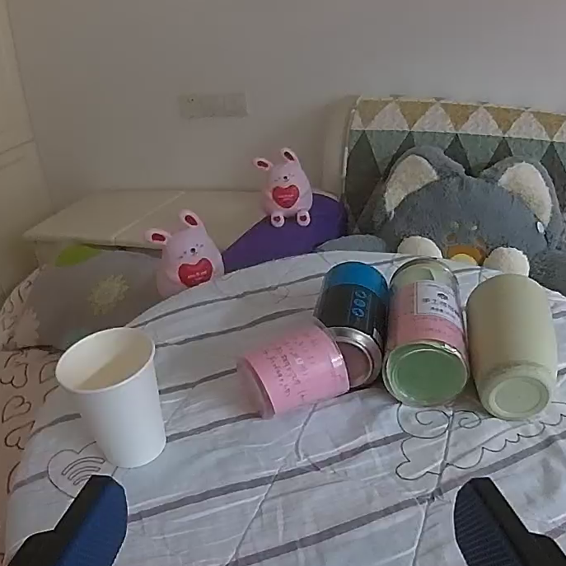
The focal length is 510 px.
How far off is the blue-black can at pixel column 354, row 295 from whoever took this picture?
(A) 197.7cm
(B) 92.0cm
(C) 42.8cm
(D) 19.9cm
C
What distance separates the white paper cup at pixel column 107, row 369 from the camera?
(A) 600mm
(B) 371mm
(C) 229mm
B
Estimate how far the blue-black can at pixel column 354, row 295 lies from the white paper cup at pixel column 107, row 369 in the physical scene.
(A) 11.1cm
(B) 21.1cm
B
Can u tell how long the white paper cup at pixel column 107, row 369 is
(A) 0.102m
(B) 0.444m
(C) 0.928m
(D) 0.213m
A
